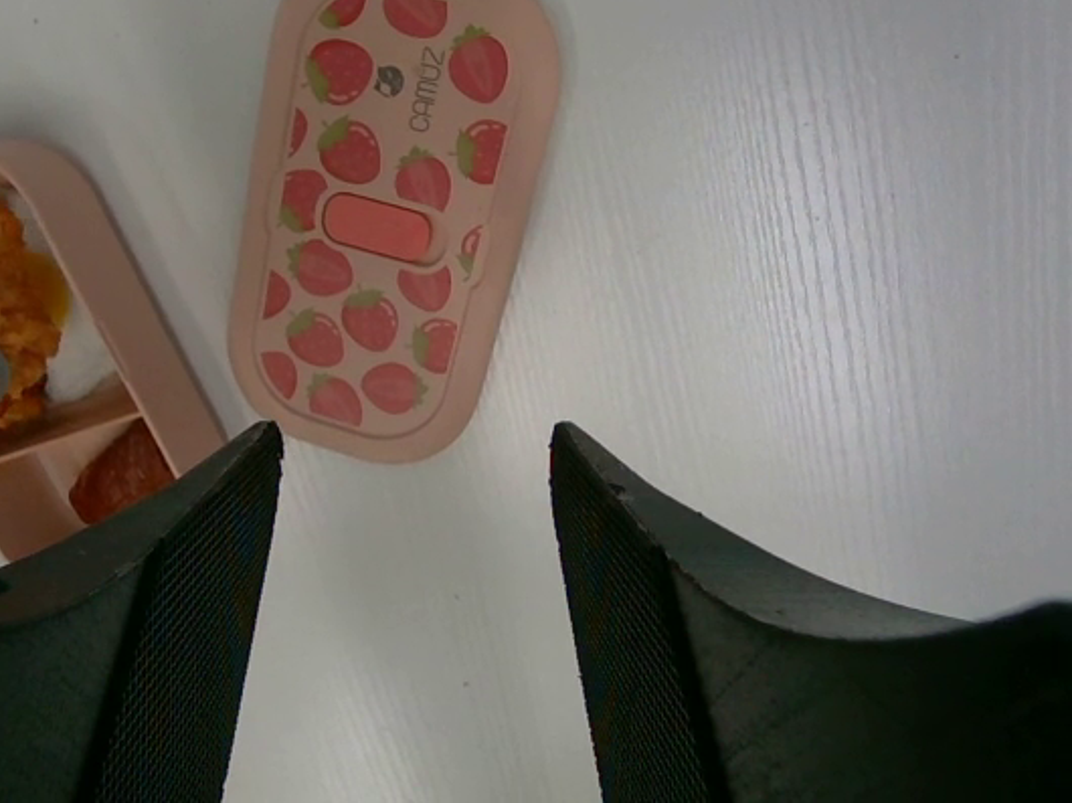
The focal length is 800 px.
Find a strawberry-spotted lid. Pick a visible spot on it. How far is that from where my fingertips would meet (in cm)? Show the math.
Where the fingertips would meet: at (408, 432), depth ≈ 14.9 cm
Strawberry-spotted lid: at (413, 69), depth ≈ 27.0 cm
Forward = object depth - fingertip depth = 27.0 - 14.9 = 12.1 cm
Right of the fingertips ≈ -0.1 cm
Down from the fingertips ≈ -10.7 cm
Straight-line distance = √(forward² + right² + down²) = √(12.1² + (-0.1)² + (-10.7)²) = 16.2 cm
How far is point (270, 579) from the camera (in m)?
0.358
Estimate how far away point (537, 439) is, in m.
0.309
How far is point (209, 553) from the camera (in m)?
0.098
